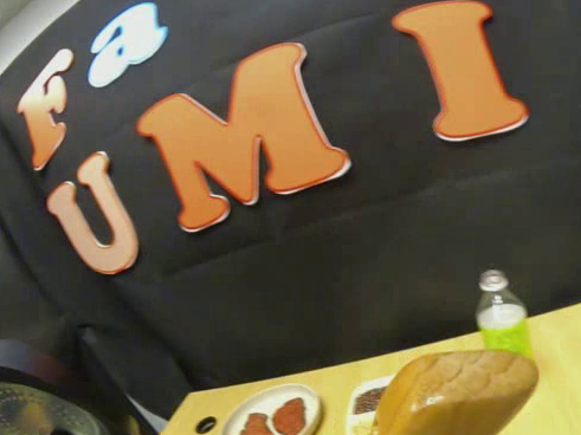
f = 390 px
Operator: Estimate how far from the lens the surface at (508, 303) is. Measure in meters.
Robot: Somewhere near 0.376 meters.
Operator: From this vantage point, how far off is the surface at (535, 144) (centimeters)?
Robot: I'd say 53.2 centimeters.
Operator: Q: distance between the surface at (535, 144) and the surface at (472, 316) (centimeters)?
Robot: 38.0 centimeters
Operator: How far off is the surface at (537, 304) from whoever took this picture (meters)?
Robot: I'd say 0.576 meters.
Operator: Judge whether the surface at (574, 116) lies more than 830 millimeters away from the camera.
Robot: no
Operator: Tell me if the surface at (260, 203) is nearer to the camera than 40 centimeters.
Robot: no
